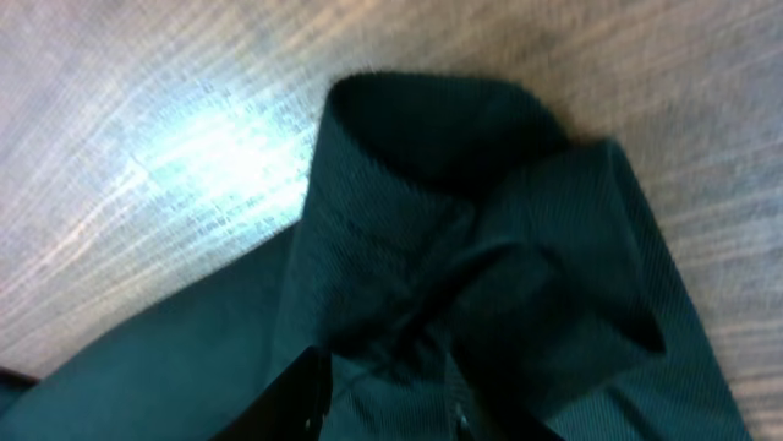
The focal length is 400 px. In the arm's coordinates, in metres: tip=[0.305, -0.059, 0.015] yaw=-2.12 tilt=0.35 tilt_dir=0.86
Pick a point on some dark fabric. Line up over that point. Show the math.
Dark fabric: pixel (469, 268)
Going straight down, the gripper lands at: (405, 329)
Offset right in the image ≈ 0.015 m
Offset up in the image ≈ 0.021 m
Image right, in the arm's axes = (cos(yaw), sin(yaw)) = (cos(-2.12), sin(-2.12)) = (-0.522, -0.853)
Image up, in the arm's axes = (-sin(yaw), cos(yaw)) = (0.853, -0.522)
Move = offset right × image right + offset up × image up = 0.015 × (-0.522, -0.853) + 0.021 × (0.853, -0.522) = (0.010, -0.024) m
New position = tip + move = (0.305, -0.059) + (0.010, -0.024) = (0.315, -0.083) m
Distance to move = √(0.010² + (-0.024)²) = 0.026 m
Lined up already (within 0.02 m)? 0.026 ≥ 0.02, so no
